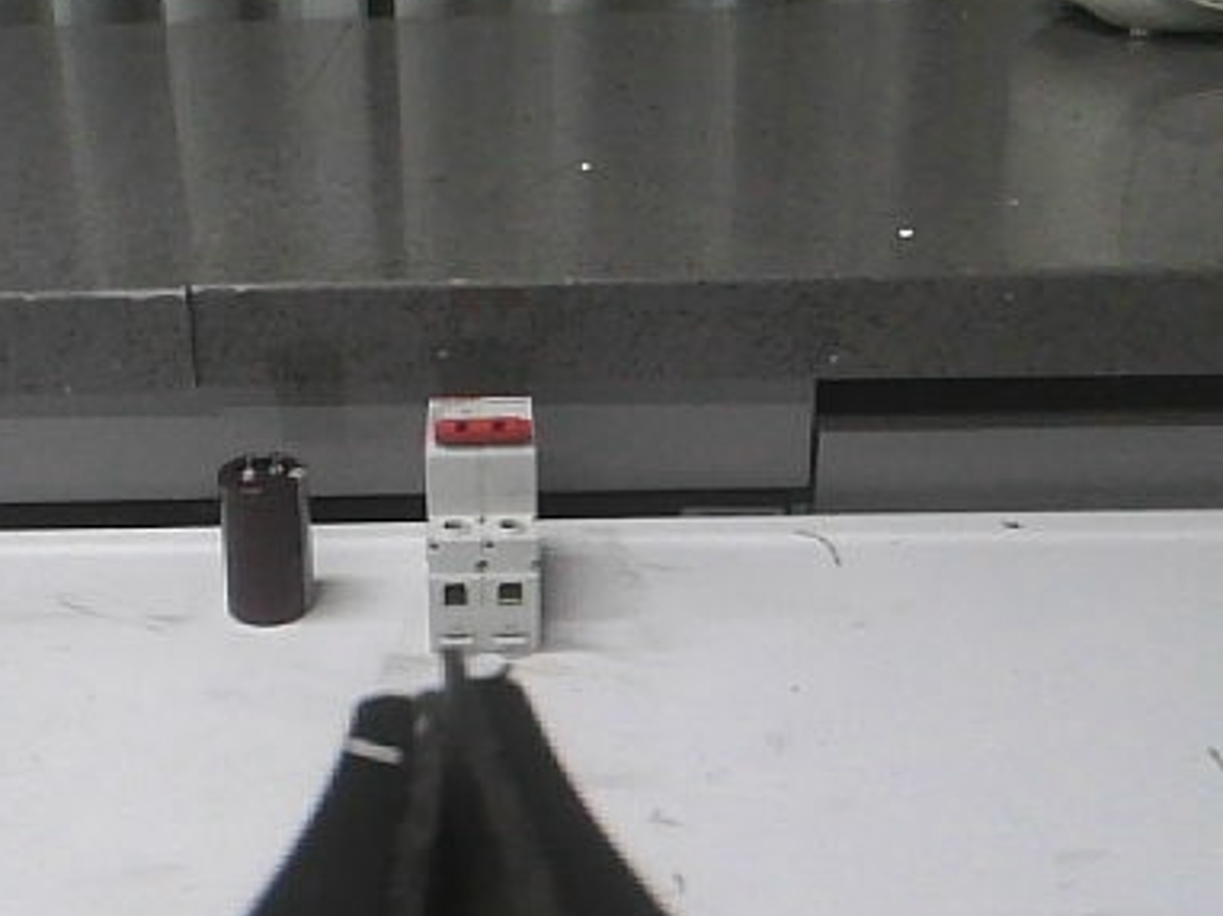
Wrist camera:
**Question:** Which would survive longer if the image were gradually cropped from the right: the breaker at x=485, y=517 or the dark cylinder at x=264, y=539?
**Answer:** the dark cylinder

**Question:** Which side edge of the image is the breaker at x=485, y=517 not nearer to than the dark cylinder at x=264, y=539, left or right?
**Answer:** left

